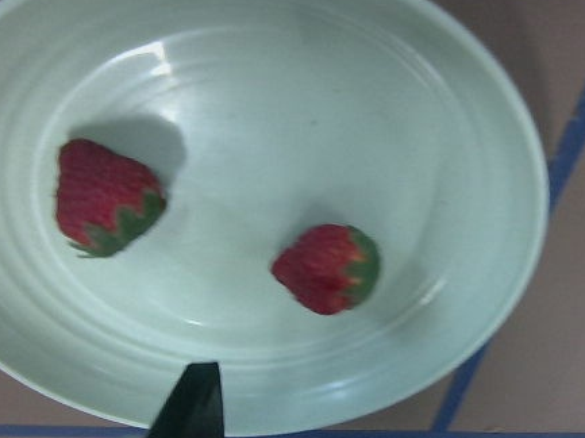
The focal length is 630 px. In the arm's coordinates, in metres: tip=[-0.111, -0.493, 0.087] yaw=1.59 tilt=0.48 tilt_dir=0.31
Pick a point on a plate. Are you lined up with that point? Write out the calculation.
Plate: at (295, 92)
Going straight down, the gripper lands at: (368, 202)
Error right in the picture ≈ -0.021 m
Error up in the picture ≈ 0.043 m
Picture right, in the arm's axes = (cos(yaw), sin(yaw)) = (cos(1.59), sin(1.59)) = (-0.019, 1.000)
Picture up, in the arm's axes = (-sin(yaw), cos(yaw)) = (-1.000, -0.019)
Move = error right × picture right + error up × picture up = -0.021 × (-0.019, 1.000) + 0.043 × (-1.000, -0.019) = (-0.043, -0.022) m
New position = tip + move = (-0.111, -0.493) + (-0.043, -0.022) = (-0.154, -0.515) m
Length of the move = √((-0.043)² + (-0.022)²) = 0.048 m
Lined up (within 0.02 m)? 0.048 ≥ 0.02, so no
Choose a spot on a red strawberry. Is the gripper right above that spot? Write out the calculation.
Red strawberry: at (108, 193)
Going straight down, the gripper lands at: (368, 202)
Error right in the picture ≈ -0.077 m
Error up in the picture ≈ 0.026 m
Picture right, in the arm's axes = (cos(yaw), sin(yaw)) = (cos(1.59), sin(1.59)) = (-0.019, 1.000)
Picture up, in the arm's axes = (-sin(yaw), cos(yaw)) = (-1.000, -0.019)
Move = error right × picture right + error up × picture up = -0.077 × (-0.019, 1.000) + 0.026 × (-1.000, -0.019) = (-0.025, -0.077) m
New position = tip + move = (-0.111, -0.493) + (-0.025, -0.077) = (-0.136, -0.570) m
Length of the move = √((-0.025)² + (-0.077)²) = 0.081 m
Lined up (within 0.02 m)? 0.081 ≥ 0.02, so no
